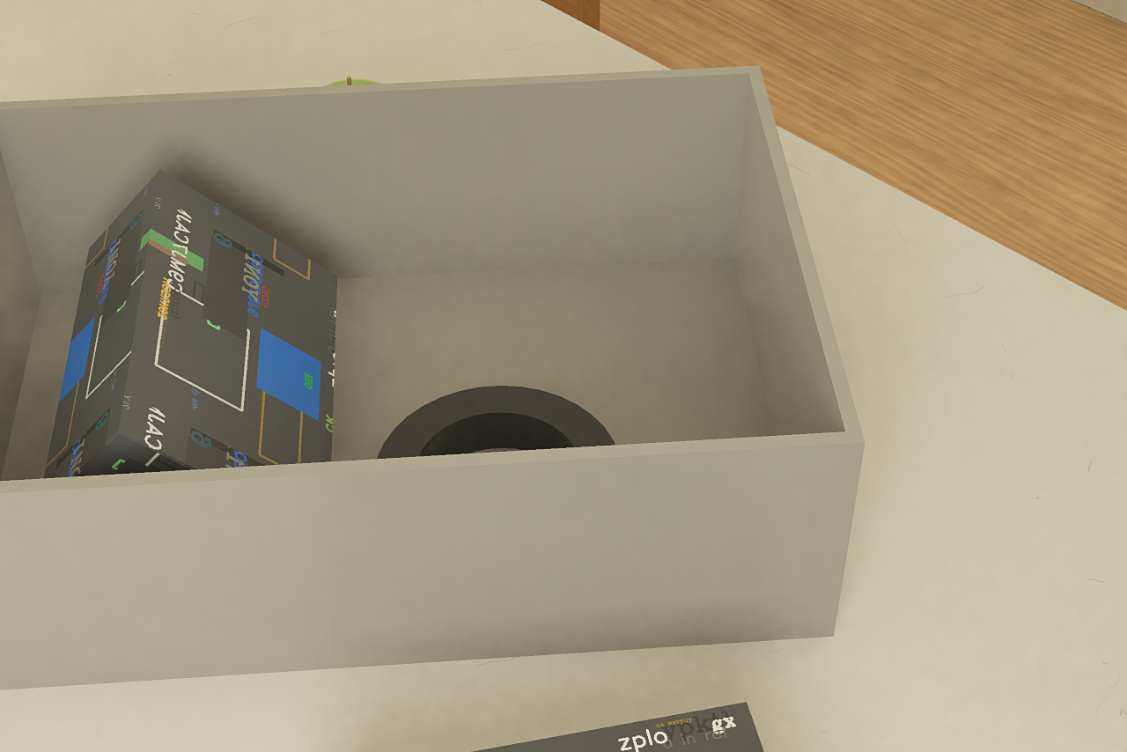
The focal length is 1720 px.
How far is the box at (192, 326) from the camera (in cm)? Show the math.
True size ≈ 11.9 cm
Opposite edges: (74, 323), (335, 331)
Size in pixels = √((335 - 74)² + (331 - 323)²) = 261 px
Distance from the camera = focal length · true size / size in pixels = 1720 · 11.9 / 261 = 78.4 cm
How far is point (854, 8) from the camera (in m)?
2.648
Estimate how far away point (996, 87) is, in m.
2.490
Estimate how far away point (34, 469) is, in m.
0.816
